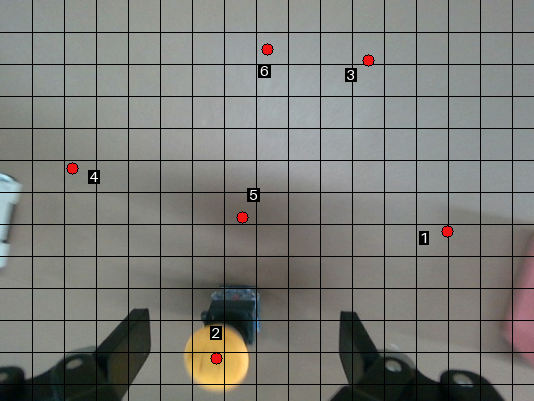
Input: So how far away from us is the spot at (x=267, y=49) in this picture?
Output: 23.2 centimeters
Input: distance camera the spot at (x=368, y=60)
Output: 23.2 centimeters
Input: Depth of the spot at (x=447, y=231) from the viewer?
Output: 25.0 centimeters
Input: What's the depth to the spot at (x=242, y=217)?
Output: 25.1 centimeters
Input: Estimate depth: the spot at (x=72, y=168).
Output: 24.8 centimeters
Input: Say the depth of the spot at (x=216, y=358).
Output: 18.5 centimeters
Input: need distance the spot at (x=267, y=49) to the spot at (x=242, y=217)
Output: 12.5 centimeters
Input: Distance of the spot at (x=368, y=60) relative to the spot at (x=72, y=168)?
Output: 23.7 centimeters
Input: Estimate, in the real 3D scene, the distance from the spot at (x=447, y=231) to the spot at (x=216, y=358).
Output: 19.4 centimeters
